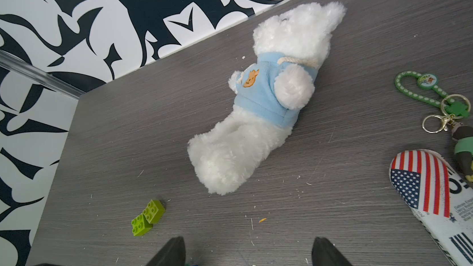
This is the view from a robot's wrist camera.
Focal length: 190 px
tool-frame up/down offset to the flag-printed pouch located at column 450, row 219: Down: 0.071 m
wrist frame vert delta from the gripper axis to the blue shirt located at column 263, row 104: Up: 0.006 m
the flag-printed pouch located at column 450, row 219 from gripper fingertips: 0.230 m
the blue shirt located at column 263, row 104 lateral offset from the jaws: Right: 0.014 m
